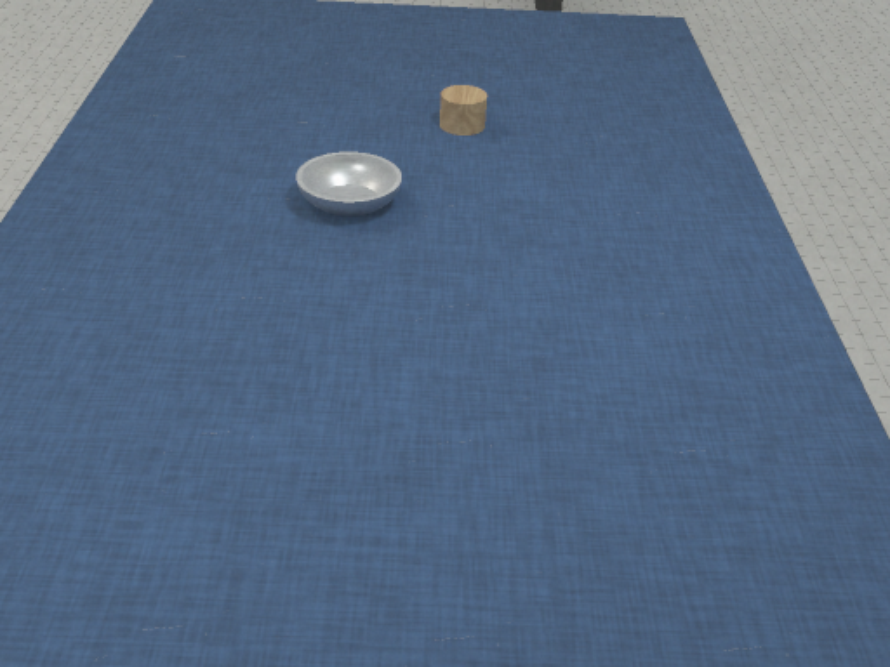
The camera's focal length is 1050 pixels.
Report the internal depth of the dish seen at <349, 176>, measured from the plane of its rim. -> 0.023 metres
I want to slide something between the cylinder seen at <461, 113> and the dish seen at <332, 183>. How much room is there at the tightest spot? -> 0.127 metres
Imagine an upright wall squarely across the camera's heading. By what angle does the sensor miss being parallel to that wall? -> 36 degrees
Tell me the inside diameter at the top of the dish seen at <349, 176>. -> 0.086 metres
